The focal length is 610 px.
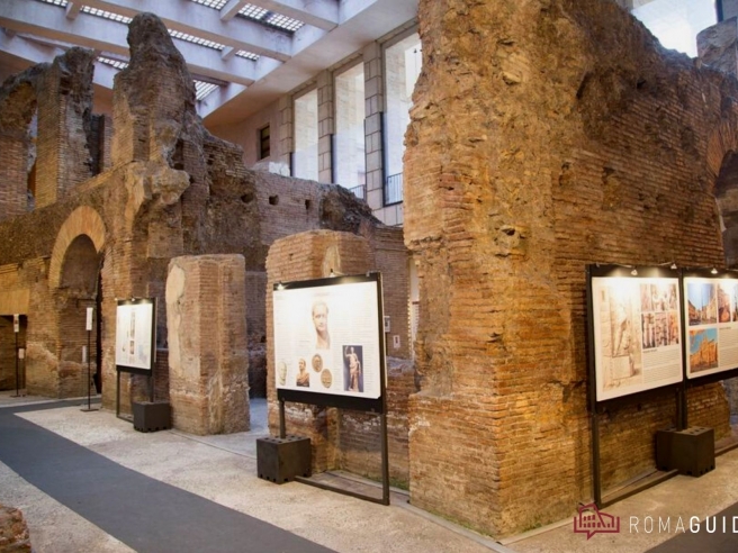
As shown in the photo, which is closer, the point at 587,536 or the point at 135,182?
the point at 587,536

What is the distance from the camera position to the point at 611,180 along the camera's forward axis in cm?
578

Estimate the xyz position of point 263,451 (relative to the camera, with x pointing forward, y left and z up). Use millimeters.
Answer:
(5939, 1020, -1696)

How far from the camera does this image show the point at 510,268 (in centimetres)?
464

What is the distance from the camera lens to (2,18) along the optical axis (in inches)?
697

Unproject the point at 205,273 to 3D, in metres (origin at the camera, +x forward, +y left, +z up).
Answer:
(8.15, 2.18, 0.04)

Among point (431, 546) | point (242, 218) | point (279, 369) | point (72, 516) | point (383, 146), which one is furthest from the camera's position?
point (383, 146)

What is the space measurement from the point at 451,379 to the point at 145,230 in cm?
694

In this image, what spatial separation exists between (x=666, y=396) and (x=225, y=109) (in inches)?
935

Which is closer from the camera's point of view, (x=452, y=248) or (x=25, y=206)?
(x=452, y=248)

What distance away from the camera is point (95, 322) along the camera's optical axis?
1359 centimetres

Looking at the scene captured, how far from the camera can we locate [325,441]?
6170mm

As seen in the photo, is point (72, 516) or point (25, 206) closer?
point (72, 516)

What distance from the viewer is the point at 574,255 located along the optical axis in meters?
5.18

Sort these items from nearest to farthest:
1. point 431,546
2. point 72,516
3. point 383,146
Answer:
point 431,546
point 72,516
point 383,146

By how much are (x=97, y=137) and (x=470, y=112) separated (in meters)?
14.5

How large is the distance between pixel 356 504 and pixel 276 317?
1944 mm

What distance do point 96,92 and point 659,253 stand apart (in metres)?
23.9

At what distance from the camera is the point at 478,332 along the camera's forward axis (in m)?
4.53

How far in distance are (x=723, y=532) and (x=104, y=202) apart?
32.9ft

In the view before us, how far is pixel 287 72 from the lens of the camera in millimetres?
22896

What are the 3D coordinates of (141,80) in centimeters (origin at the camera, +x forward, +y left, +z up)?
(1033, 385, 332)

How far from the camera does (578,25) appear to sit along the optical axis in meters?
5.38
